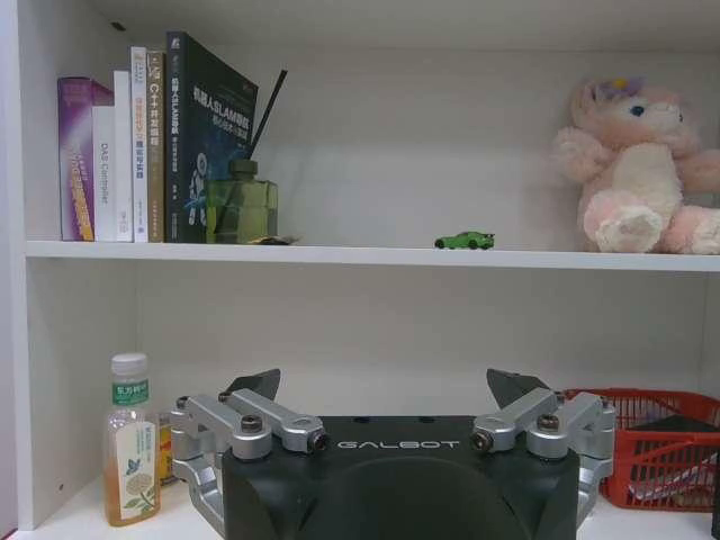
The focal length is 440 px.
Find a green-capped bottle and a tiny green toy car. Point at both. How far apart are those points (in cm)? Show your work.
Green-capped bottle: at (131, 456), depth ≈ 53.6 cm
Tiny green toy car: at (464, 239), depth ≈ 59.6 cm
Gap across the image ≈ 49.8 cm
Depth gap = 59.6 − 53.6 = 6.0 cm
Straight-line distance = √(gap across the image² + depth gap²) = √(49.8² + 6.0²) = 50.2 cm
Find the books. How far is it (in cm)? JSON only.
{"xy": [159, 140], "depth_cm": 54.7}
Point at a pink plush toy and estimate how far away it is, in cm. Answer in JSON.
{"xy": [636, 169], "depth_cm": 60.9}
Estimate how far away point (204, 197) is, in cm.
60.5
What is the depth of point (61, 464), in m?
0.576
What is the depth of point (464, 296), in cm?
74.6
